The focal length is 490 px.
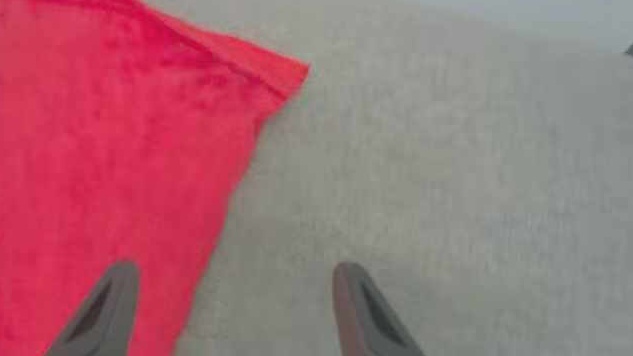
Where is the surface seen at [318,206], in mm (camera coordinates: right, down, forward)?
(0, 13, 239)

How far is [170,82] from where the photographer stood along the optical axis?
0.250 meters

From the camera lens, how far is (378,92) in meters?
0.276

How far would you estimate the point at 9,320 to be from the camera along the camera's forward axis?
19.0 centimetres

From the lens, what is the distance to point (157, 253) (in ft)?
0.700

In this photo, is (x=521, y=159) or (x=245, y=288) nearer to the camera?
(x=245, y=288)

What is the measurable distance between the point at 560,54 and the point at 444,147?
4.25 inches

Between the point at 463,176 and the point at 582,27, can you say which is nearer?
the point at 463,176

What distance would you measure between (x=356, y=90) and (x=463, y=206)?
8.0cm

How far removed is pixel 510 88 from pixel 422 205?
0.312ft

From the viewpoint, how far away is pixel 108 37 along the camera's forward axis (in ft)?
0.839

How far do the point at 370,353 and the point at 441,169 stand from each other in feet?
0.613

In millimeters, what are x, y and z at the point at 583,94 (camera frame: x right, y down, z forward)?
(147, -47, 307)

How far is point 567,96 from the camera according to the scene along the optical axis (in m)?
0.303

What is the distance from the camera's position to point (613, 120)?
0.302 meters

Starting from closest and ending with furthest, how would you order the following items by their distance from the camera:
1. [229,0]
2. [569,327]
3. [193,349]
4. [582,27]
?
[193,349] → [569,327] → [229,0] → [582,27]

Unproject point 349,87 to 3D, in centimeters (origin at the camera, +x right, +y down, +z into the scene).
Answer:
(1.6, -4.9, 27.4)

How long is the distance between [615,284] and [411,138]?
0.115m

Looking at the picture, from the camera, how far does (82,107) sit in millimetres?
235

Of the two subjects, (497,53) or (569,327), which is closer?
(569,327)

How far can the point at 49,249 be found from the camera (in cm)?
20.4

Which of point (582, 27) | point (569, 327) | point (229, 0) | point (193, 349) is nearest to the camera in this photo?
point (193, 349)

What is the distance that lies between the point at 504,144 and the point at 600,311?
0.294ft
